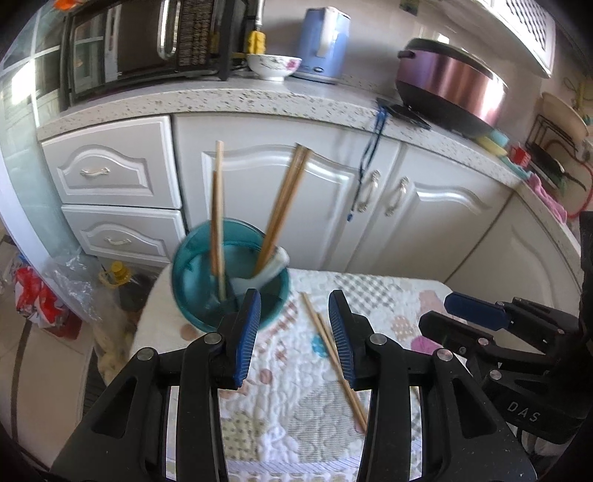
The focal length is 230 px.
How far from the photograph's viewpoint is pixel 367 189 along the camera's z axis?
1.515 ft

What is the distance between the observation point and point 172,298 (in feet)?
1.044

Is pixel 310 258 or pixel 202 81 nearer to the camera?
pixel 202 81

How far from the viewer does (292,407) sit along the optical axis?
23.6 cm

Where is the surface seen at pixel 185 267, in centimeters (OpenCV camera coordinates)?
(-11.6, 2.7, 22.7)

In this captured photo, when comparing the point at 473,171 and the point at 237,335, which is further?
the point at 473,171

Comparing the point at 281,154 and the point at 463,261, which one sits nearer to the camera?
the point at 281,154

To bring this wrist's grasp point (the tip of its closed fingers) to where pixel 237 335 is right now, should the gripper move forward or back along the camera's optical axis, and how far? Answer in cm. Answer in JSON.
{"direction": "back", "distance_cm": 4.8}

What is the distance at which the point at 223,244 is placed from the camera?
26.1 cm

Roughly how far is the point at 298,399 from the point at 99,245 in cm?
71.2

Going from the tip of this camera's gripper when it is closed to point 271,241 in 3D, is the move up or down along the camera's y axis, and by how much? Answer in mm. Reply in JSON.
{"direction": "up", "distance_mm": 35}

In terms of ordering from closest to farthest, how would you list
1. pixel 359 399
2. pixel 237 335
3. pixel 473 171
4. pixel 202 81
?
1. pixel 237 335
2. pixel 359 399
3. pixel 202 81
4. pixel 473 171

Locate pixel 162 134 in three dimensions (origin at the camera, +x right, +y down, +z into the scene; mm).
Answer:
(-243, -201, 339)

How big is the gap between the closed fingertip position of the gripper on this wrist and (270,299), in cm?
10.6

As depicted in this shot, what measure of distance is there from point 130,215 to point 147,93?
303 mm

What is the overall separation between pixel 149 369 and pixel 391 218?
560mm

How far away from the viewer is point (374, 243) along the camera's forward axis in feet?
1.936

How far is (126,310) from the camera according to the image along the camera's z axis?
1.779 feet

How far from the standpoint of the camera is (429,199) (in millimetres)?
479

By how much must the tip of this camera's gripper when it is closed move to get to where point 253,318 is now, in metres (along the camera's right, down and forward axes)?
(-0.018, 0.000, -0.030)

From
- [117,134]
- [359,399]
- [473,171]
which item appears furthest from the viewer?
[473,171]

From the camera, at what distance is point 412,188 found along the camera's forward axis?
459 millimetres

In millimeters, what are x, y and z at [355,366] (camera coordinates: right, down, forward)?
(22, 43, 69)

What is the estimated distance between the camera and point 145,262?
1.920 feet

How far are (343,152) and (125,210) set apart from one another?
523 mm

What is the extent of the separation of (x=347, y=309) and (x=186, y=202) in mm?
489

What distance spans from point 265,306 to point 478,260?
29.89 inches
